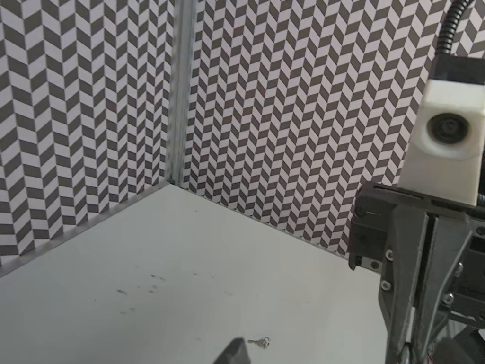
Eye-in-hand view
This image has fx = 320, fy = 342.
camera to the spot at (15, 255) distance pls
68.3 centimeters.
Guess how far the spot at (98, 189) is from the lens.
78.1 centimeters.
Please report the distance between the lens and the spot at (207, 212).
82.4 centimeters.
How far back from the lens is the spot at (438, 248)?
15.1 centimeters.
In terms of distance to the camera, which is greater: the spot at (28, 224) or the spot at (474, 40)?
The spot at (28, 224).
